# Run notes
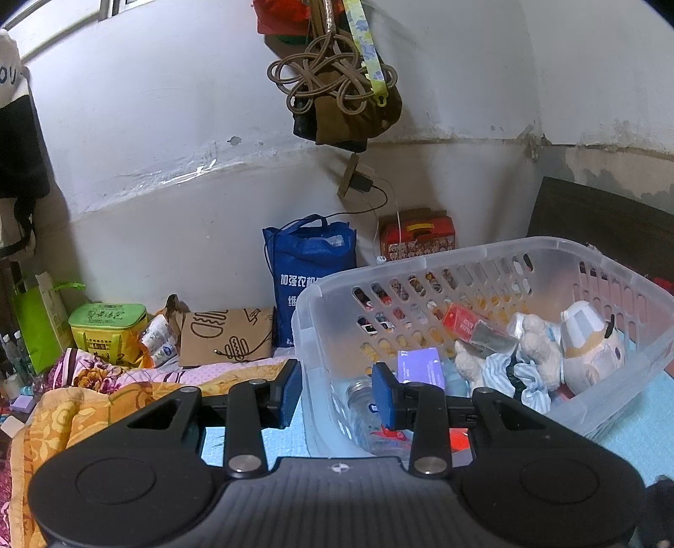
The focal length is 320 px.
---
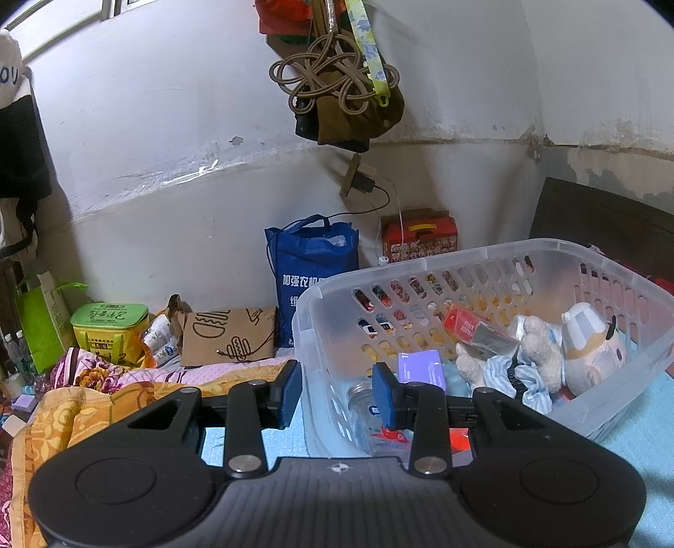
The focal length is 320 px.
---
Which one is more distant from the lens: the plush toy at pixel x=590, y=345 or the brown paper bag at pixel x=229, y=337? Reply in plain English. Given the plush toy at pixel x=590, y=345 and the brown paper bag at pixel x=229, y=337, the farther one from the lens is the brown paper bag.
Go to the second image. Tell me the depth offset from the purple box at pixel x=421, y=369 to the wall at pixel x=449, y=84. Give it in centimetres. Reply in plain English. From the viewpoint, the wall at pixel x=449, y=84 is farther than the purple box at pixel x=421, y=369 by approximately 58.7 centimeters.
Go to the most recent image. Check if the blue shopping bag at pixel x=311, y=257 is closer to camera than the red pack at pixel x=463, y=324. no
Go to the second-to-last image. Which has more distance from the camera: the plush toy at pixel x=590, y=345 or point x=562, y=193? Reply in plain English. Between point x=562, y=193 and the plush toy at pixel x=590, y=345, the greater distance from the camera belongs to point x=562, y=193.
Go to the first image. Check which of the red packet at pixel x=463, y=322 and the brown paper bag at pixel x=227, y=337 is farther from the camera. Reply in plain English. Of the red packet at pixel x=463, y=322 and the brown paper bag at pixel x=227, y=337, the one farther from the camera is the brown paper bag.
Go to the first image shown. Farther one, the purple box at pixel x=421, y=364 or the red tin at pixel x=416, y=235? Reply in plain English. In terms of distance to the camera, between the purple box at pixel x=421, y=364 and the red tin at pixel x=416, y=235 the larger belongs to the red tin.
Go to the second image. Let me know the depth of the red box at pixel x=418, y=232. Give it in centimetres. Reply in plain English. The red box at pixel x=418, y=232 lies at roughly 99.1 centimeters from the camera.
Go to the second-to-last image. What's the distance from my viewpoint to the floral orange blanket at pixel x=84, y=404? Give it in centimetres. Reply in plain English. The photo places the floral orange blanket at pixel x=84, y=404 at a depth of 58.5 centimeters.
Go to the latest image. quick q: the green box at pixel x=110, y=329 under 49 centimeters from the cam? no
